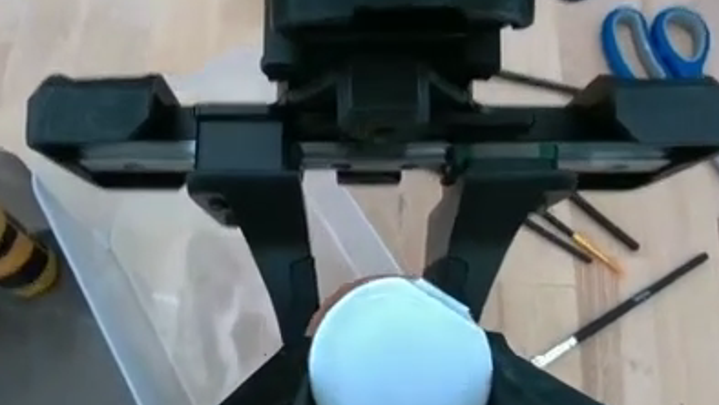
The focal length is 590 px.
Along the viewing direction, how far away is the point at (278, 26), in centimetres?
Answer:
Around 11.7 cm.
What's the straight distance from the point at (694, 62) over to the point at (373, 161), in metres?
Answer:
Looks like 0.376 m.
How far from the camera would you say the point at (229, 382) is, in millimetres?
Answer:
Maybe 333 mm.
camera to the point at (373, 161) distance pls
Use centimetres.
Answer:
Its depth is about 16.7 cm.
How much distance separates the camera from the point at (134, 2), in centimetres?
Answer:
Around 43.7 cm.
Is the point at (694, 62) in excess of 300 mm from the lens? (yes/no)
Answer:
Yes
